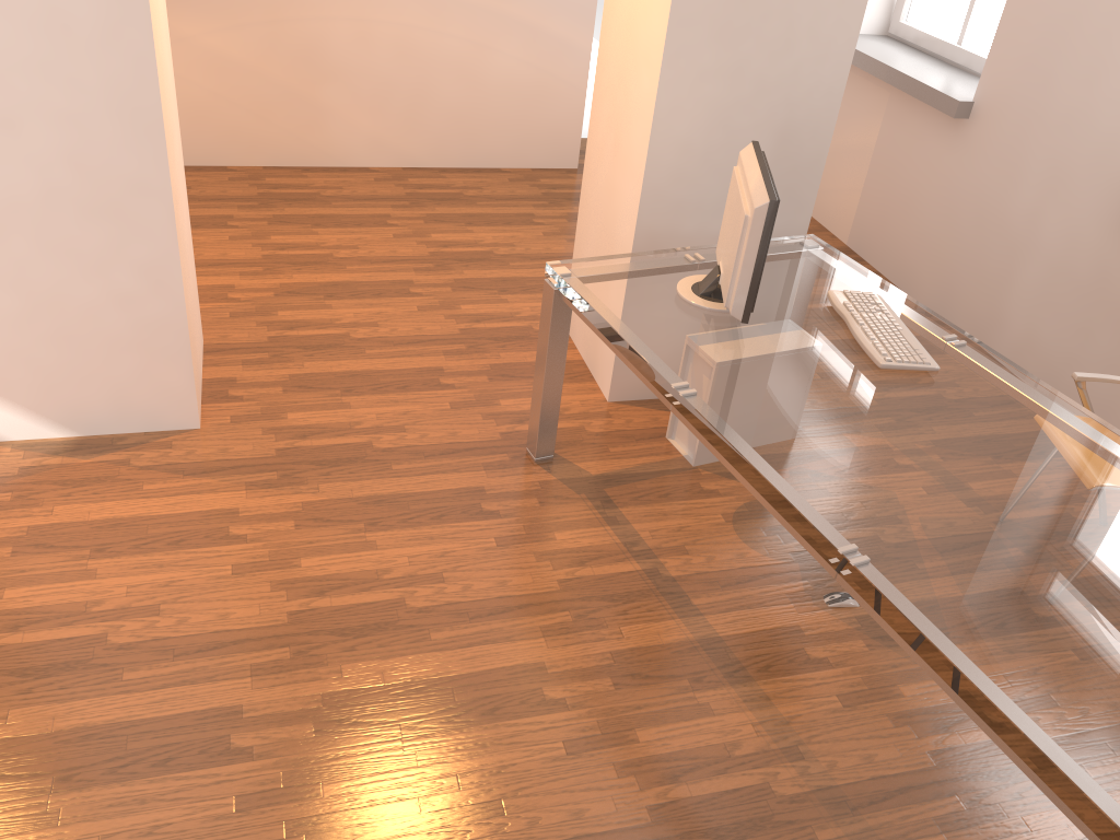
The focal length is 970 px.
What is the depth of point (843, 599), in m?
3.02
